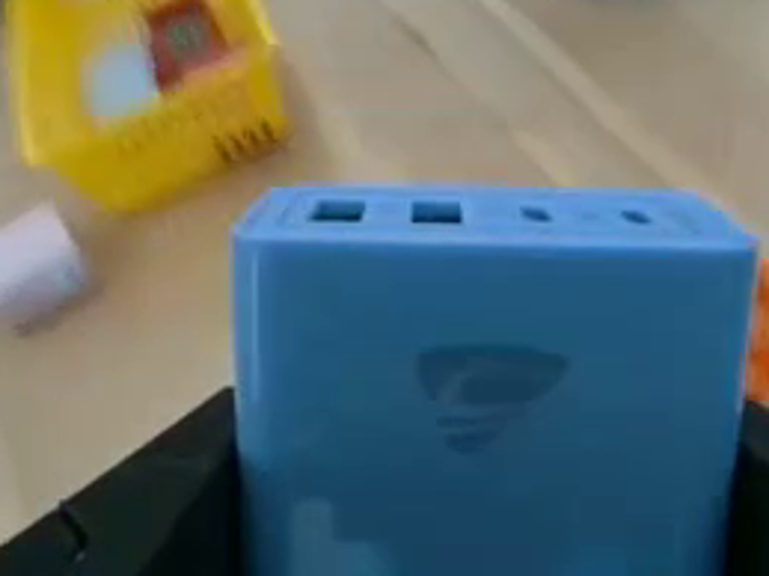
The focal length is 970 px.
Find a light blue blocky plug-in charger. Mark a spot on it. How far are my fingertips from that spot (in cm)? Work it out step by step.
Where the fingertips would meet: at (478, 428), depth ≈ 10.9 cm
Light blue blocky plug-in charger: at (485, 476), depth ≈ 8.3 cm
Ahead = object depth - fingertip depth = 8.3 - 10.9 = -2.6 cm
Right of the fingertips ≈ -0.2 cm
Down from the fingertips ≈ 0.0 cm
Total distance = sqrt(ahead^2 + right^2 + down^2) = sqrt((-2.6)^2 + (-0.2)^2 + 0.0^2) = 2.6 cm
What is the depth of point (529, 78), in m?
0.41
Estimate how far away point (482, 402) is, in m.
0.08
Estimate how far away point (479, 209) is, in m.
0.09
